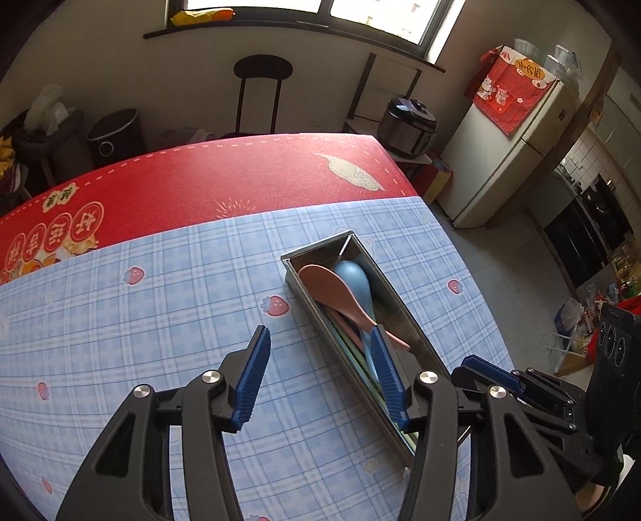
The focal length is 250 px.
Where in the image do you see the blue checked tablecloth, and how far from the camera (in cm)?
(140,321), 21.4 cm

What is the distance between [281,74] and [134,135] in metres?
0.642

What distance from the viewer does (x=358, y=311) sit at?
0.806ft

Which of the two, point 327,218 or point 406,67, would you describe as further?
point 406,67

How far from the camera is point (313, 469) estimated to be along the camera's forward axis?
18.1 cm

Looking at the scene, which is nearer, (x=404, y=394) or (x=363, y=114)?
(x=404, y=394)

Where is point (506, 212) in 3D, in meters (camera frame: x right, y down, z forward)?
(1.518, -0.440, 1.535)

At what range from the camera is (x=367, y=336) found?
0.247 meters

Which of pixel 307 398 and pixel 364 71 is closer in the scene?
pixel 307 398

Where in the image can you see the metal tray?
(397, 297)

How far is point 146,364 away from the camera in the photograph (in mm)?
194

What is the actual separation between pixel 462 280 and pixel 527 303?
1795mm

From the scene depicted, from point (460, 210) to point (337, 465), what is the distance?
169.9 cm

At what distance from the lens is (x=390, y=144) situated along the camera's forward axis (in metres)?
1.052

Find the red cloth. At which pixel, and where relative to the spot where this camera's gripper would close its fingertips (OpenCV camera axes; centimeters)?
(224, 176), offset (-14.5, -17.4, 21.5)

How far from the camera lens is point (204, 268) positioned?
0.870 ft

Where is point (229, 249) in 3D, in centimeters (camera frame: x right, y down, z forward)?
(-10.8, -2.1, 28.6)

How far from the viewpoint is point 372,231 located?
35.3 centimetres

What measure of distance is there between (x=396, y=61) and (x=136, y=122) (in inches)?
49.82

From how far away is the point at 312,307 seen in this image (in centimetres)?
23.0
